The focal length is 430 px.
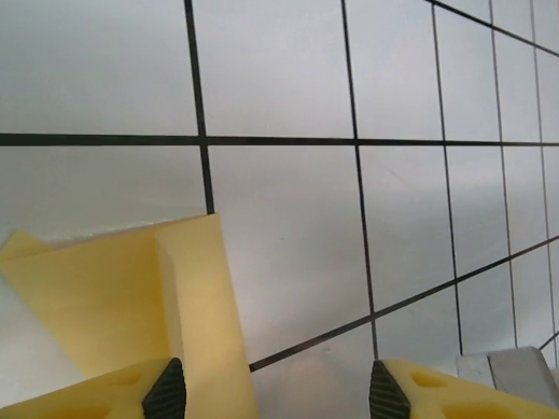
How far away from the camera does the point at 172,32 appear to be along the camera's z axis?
6.67 inches

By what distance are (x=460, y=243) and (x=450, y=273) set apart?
0.03 metres

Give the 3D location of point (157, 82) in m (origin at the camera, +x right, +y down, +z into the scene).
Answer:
(-0.047, -0.049, 0.164)

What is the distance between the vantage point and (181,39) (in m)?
0.17

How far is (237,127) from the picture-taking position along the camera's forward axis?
188 mm

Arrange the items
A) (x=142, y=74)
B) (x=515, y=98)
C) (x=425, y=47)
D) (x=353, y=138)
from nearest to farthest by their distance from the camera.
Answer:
1. (x=142, y=74)
2. (x=353, y=138)
3. (x=425, y=47)
4. (x=515, y=98)

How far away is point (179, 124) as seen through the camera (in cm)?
16.9

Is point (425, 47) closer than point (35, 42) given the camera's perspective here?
No

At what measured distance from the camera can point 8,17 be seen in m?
0.13

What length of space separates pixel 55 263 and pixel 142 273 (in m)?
0.03

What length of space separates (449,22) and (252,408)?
29.9 centimetres

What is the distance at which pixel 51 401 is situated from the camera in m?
0.07

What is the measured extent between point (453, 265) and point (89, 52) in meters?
0.27

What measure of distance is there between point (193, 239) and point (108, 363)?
0.180ft

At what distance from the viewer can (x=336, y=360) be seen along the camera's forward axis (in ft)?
0.73

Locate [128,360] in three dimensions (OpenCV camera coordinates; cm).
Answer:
(-5.5, 5.5, 15.1)

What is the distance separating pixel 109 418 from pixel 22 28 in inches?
4.97

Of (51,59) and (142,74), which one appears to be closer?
(51,59)

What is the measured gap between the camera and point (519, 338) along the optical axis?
1.263 feet

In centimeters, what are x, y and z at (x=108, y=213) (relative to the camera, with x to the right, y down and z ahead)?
(-6.0, 0.2, 14.9)

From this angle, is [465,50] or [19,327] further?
[465,50]

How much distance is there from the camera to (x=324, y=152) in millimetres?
224

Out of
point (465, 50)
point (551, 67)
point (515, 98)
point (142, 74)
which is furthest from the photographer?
point (551, 67)
